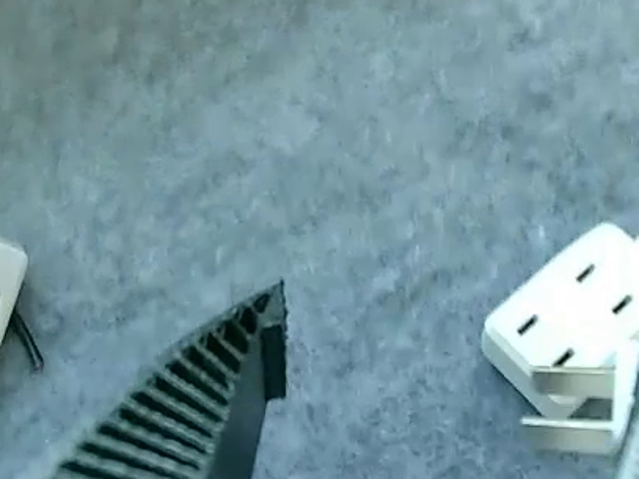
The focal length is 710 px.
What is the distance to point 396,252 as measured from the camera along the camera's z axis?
0.670 ft

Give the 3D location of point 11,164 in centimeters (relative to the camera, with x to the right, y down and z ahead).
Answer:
(-10.9, -2.7, 25.2)

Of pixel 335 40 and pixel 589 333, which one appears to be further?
pixel 335 40

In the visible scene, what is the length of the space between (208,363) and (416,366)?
100 millimetres

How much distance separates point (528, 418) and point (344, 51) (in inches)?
4.91

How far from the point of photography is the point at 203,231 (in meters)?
0.223

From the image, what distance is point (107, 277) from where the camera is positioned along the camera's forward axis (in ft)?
0.746

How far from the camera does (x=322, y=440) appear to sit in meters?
0.194

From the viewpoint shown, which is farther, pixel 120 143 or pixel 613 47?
pixel 120 143

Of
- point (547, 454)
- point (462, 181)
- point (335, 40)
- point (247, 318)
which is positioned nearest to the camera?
point (247, 318)

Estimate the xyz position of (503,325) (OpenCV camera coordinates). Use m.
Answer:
(0.048, 0.023, 0.189)

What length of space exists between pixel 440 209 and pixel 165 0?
0.433 feet

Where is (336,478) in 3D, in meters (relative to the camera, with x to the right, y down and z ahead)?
(0.005, 0.062, 0.191)

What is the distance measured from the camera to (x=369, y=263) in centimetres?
20.5

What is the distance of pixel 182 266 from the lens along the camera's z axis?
0.726 ft

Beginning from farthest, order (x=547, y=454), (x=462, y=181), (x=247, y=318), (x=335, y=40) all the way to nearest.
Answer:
(x=335, y=40)
(x=462, y=181)
(x=547, y=454)
(x=247, y=318)

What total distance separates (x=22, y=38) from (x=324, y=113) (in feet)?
0.425

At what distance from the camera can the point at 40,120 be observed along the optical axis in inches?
10.03

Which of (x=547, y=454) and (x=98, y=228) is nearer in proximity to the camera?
(x=547, y=454)

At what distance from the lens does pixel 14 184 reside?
24.9 cm

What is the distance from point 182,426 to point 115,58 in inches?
7.60

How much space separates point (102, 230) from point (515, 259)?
131 millimetres

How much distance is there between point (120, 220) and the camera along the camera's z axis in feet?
0.763
